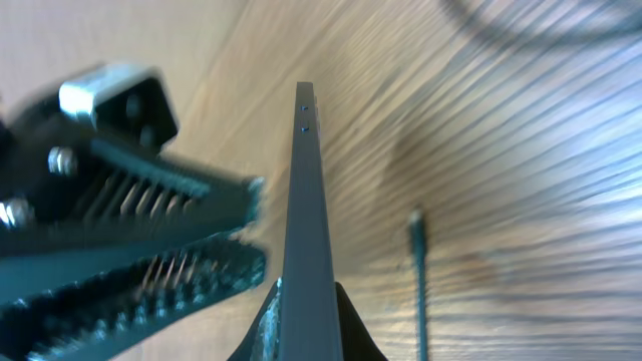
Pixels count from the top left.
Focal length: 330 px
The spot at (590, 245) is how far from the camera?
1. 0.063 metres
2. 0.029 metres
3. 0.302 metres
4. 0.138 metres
4. 0.138 metres
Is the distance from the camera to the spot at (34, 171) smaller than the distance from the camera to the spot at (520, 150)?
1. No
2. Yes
2. Yes
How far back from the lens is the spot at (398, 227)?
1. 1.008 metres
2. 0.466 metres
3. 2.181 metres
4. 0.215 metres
4. 0.215 metres
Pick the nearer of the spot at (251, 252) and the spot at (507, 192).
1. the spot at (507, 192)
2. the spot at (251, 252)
2. the spot at (251, 252)
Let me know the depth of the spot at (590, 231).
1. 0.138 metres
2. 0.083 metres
1. 0.138 metres
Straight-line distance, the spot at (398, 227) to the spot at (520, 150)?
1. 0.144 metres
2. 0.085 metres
2. 0.085 metres
